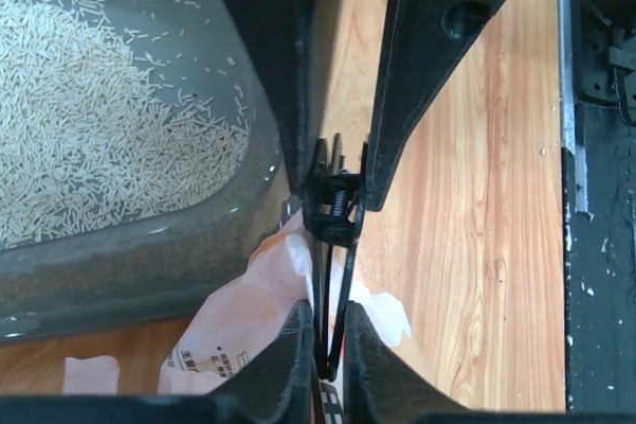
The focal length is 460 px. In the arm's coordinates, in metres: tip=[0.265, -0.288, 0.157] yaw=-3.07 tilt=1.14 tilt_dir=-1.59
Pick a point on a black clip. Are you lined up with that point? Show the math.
Black clip: at (334, 212)
Spot straight below the gripper: (284, 341)
Offset right in the image ~ -0.002 m
Offset up in the image ~ 0.029 m
Image right, in the arm's axes = (cos(yaw), sin(yaw)) = (cos(-3.07), sin(-3.07)) = (-0.997, -0.072)
Image up, in the arm's axes = (-sin(yaw), cos(yaw)) = (0.072, -0.997)
Move = offset right * image right + offset up * image up = -0.002 * (-0.997, -0.072) + 0.029 * (0.072, -0.997) = (0.004, -0.029) m
Target = tip + move = (0.265, -0.288) + (0.004, -0.029) = (0.269, -0.317) m
Distance to move = sqrt(0.004**2 + (-0.029)**2) = 0.029 m
Lined up (within 0.02 m)? 0.029 >= 0.02, so no
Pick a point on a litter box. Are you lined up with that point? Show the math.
Litter box: at (88, 276)
Spot straight below the gripper: (284, 341)
Offset right in the image ~ -0.090 m
Offset up in the image ~ 0.018 m
Image right, in the arm's axes = (cos(yaw), sin(yaw)) = (cos(-3.07), sin(-3.07)) = (-0.997, -0.072)
Image up, in the arm's axes = (-sin(yaw), cos(yaw)) = (0.072, -0.997)
Move = offset right * image right + offset up * image up = -0.090 * (-0.997, -0.072) + 0.018 * (0.072, -0.997) = (0.091, -0.011) m
Target = tip + move = (0.265, -0.288) + (0.091, -0.011) = (0.356, -0.299) m
Distance to move = sqrt(0.091**2 + (-0.011)**2) = 0.092 m
Lined up (within 0.02 m)? 0.092 >= 0.02, so no
